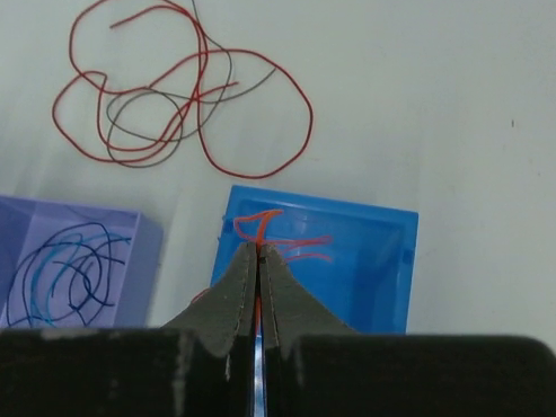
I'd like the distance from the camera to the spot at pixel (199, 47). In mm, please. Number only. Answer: 540
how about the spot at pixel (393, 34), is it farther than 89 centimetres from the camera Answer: No
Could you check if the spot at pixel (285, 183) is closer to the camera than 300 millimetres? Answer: No
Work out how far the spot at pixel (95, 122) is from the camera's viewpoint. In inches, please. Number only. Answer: 20.7
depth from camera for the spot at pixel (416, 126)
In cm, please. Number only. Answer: 48.8
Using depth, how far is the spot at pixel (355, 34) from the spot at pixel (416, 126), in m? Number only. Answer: 0.140
